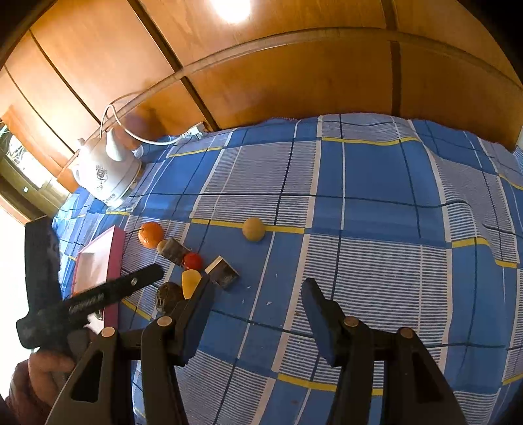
Looking at the tan ball at (253, 229), how wide is it, in cm? Answer: 2.6cm
The blue checked cloth at (402, 216) — depth, in cm? Answer: 18.5cm
Work out how far the red fruit at (193, 262) is from the camera's viewpoint. I need it in cm. Answer: 23.0cm
How far is the tan ball at (253, 229) from me, looking through this camera, in cm? Answer: 22.7cm
